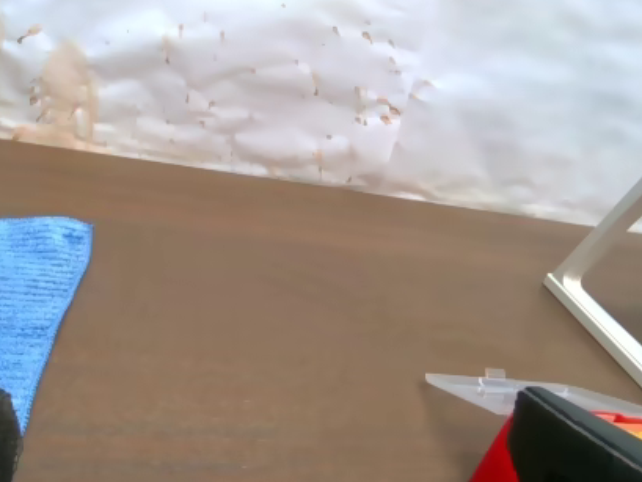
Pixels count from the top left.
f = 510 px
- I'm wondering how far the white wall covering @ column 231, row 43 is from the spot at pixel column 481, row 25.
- 28.7 centimetres.
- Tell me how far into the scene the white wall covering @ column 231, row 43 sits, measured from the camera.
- 55.2 centimetres.
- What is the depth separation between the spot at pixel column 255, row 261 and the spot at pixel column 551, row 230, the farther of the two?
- 25.6 centimetres.
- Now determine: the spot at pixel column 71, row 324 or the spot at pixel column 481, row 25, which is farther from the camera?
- The spot at pixel column 481, row 25.
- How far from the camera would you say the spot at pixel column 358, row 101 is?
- 61.5 centimetres.
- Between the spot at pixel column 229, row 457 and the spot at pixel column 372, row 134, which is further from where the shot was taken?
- The spot at pixel column 372, row 134.
